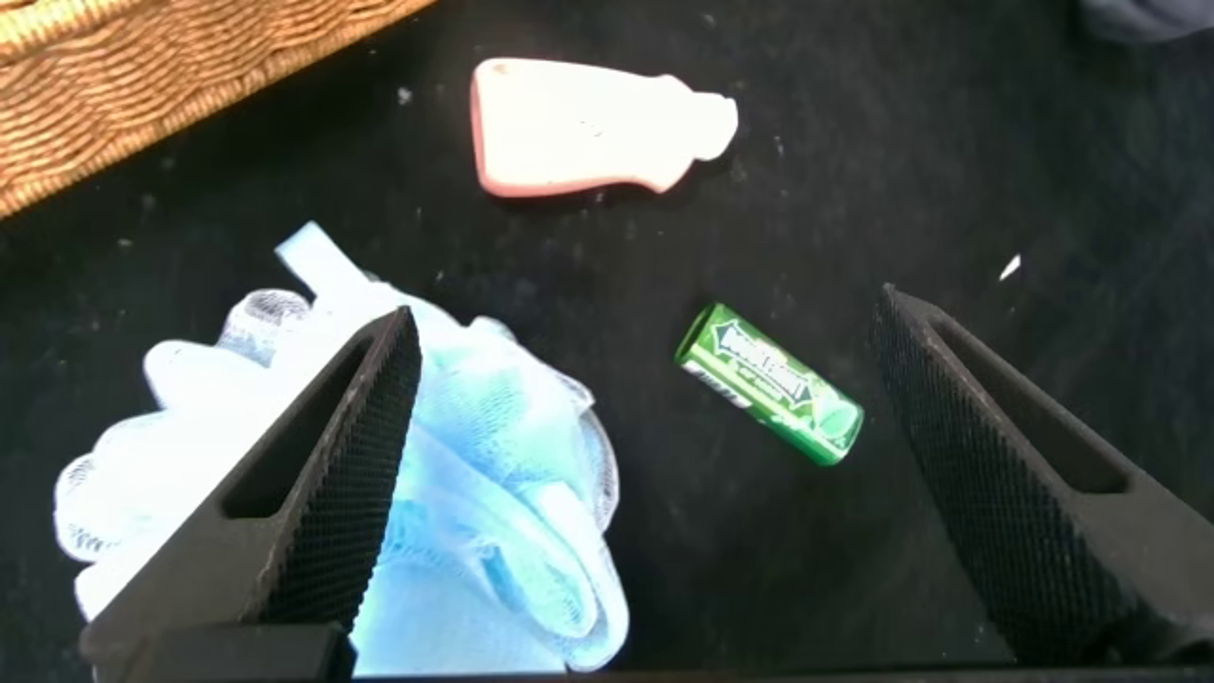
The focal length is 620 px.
Let's figure out how wide the pink bottle is. (Unit: millimetres) Answer in a sentence. For the pink bottle, the width is 46 millimeters.
Let's figure out how wide the green gum pack is. (Unit: millimetres) Answer in a sentence. The green gum pack has a width of 29 millimeters.
The length of the green gum pack is what, in millimetres? Answer in a sentence. In the real world, the longest dimension of the green gum pack is about 82 millimeters.
